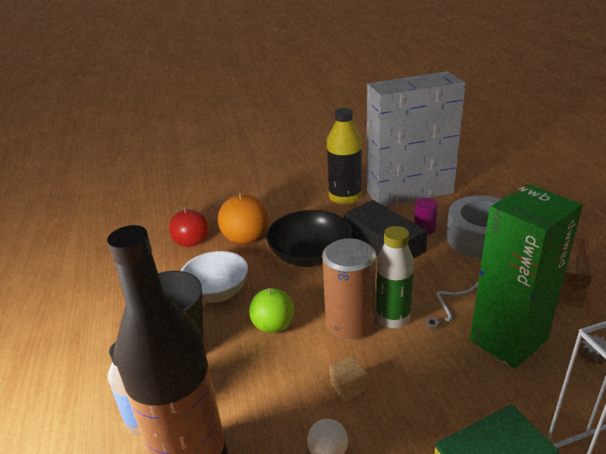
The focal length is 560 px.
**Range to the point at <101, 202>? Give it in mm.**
1073

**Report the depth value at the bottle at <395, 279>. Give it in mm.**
701

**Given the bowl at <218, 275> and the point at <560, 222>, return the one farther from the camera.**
bowl at <218, 275>

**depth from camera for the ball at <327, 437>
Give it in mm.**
569

